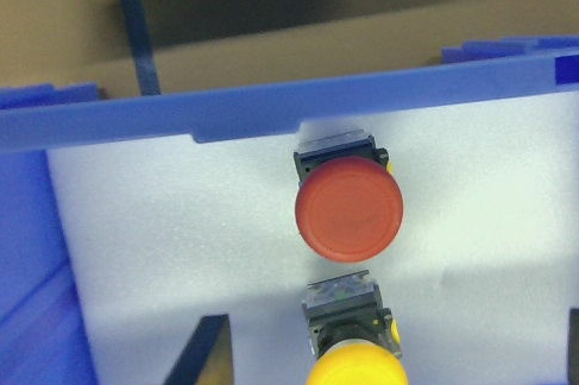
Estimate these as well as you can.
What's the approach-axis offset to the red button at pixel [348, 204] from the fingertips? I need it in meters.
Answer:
Measured along the approach axis, the fingertips are short of the red button at pixel [348, 204] by 0.035 m.
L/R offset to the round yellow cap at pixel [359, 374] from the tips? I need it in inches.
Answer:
The horizontal offset in the image from the tool tip to the round yellow cap at pixel [359, 374] is 0.4 in left.
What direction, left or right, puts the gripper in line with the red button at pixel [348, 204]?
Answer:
In this image, the red button at pixel [348, 204] sits on the gripper's left.
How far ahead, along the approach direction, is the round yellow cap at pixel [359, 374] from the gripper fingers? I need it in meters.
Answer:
The gripper's remaining advance to be level with the round yellow cap at pixel [359, 374] is 0.036 m.
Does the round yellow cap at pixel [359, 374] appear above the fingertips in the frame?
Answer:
No.
